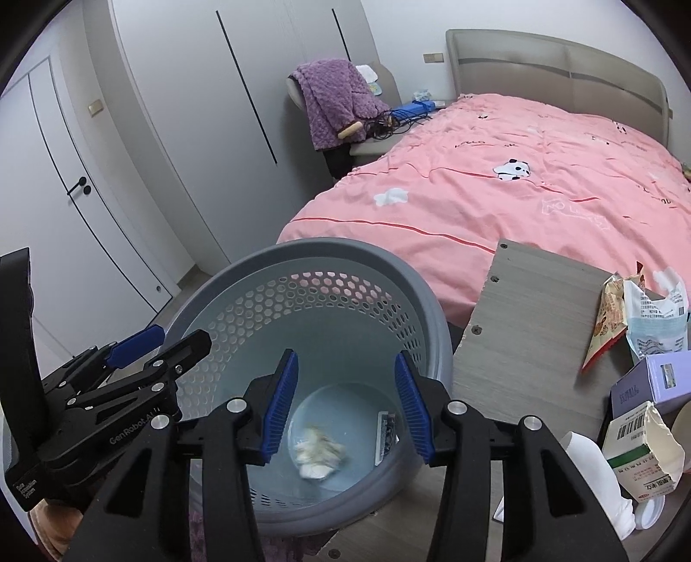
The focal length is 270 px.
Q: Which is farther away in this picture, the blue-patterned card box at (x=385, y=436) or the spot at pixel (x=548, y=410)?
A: the blue-patterned card box at (x=385, y=436)
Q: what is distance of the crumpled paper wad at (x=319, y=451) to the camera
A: 32.6 centimeters
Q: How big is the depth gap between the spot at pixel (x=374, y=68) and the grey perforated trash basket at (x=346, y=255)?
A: 111.0 centimeters
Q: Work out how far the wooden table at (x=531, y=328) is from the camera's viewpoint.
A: 16.5 centimeters
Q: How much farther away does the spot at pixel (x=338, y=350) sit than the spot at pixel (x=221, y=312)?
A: 7.4 centimeters
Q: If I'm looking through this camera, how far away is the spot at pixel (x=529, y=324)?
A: 16.8 centimeters
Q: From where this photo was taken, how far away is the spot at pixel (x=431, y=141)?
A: 72.5 centimeters
